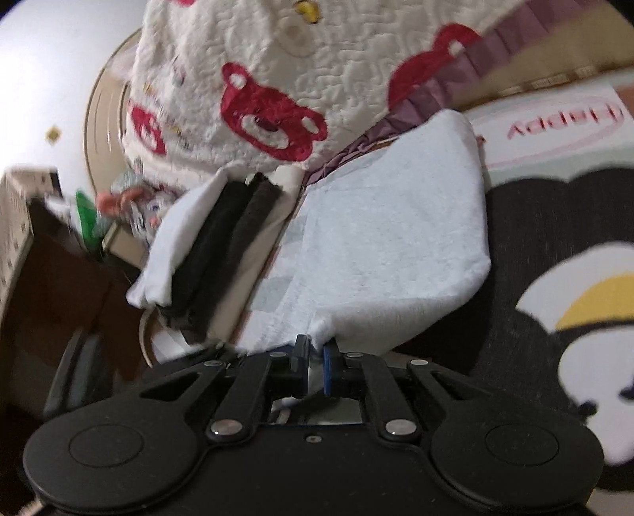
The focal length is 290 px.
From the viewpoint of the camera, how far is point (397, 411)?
6.1cm

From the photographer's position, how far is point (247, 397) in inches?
2.70

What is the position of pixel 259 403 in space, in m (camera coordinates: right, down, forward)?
(-0.013, 0.032, 0.068)

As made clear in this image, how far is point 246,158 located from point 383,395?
71.3 centimetres

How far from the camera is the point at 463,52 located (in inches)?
10.05

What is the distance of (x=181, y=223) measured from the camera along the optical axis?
46.7 cm

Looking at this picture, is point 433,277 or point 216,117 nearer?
point 433,277

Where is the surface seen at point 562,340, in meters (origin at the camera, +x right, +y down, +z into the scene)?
(0.156, 0.041, 0.131)

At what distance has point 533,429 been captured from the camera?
46 millimetres

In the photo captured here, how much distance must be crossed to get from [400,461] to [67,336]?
91.7cm

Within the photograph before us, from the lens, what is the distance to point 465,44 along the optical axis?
24.3 centimetres

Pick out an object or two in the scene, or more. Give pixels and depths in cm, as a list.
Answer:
- panda-print striped blanket (555, 278): 15.3 cm

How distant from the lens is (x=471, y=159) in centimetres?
24.3

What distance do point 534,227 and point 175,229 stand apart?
19.83 inches

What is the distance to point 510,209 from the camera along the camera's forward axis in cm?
20.8

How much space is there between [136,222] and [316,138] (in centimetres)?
68.0

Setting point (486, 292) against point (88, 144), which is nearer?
point (486, 292)
